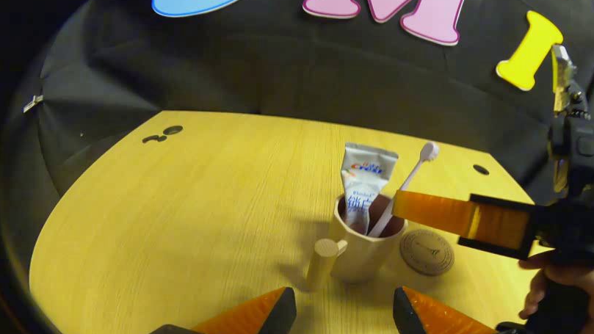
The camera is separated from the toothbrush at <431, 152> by 8.0 inches.
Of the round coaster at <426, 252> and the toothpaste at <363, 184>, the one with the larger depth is the round coaster.
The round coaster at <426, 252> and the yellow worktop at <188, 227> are 13.3 inches apart.
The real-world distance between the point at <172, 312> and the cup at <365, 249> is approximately 8.9 inches.
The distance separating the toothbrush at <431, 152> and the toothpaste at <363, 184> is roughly 3.1 inches.
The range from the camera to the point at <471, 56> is 15.4 inches.
